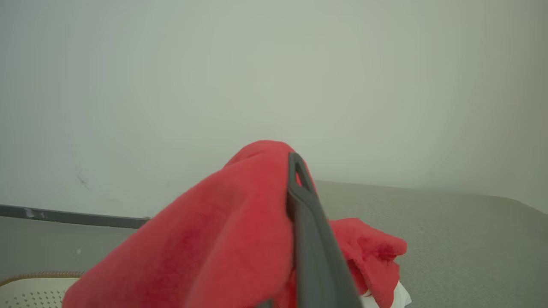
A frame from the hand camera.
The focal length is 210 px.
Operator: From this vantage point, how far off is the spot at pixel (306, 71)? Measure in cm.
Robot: 53.6cm or so.
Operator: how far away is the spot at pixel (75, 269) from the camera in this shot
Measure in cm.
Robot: Maybe 54.8cm.
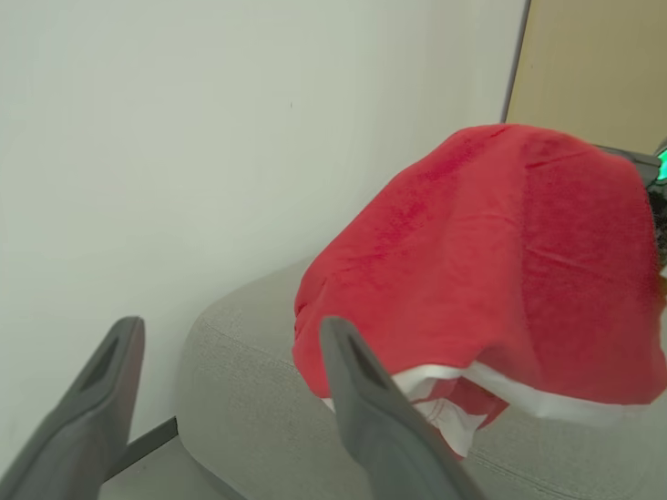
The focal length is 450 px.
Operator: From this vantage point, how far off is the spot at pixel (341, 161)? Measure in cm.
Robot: 98.4cm or so.
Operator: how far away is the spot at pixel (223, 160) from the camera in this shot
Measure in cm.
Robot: Maybe 69.7cm.
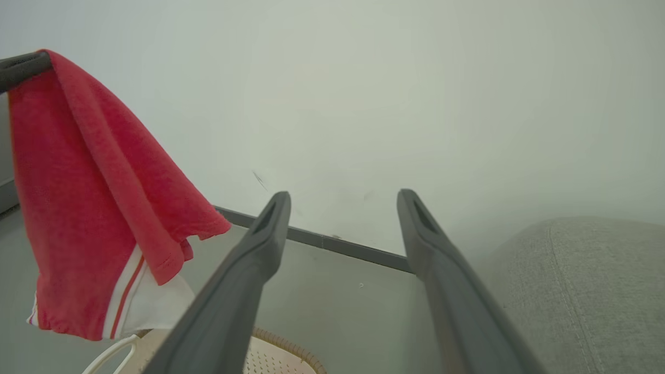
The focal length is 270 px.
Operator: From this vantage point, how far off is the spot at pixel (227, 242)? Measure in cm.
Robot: 67.4cm or so.
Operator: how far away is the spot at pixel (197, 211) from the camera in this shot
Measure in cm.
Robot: Maybe 25.0cm.
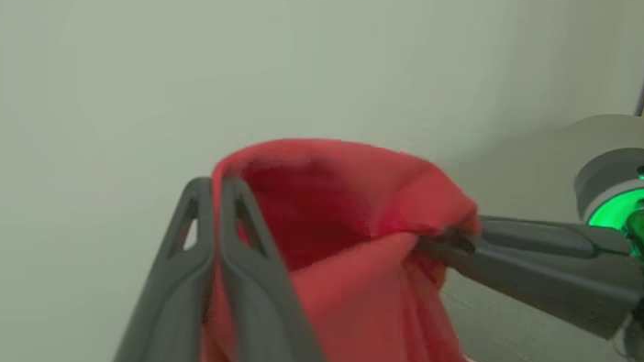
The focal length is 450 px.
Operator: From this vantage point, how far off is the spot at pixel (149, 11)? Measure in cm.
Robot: 47.2cm or so.
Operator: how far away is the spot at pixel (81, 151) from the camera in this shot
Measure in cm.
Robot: Maybe 48.1cm.
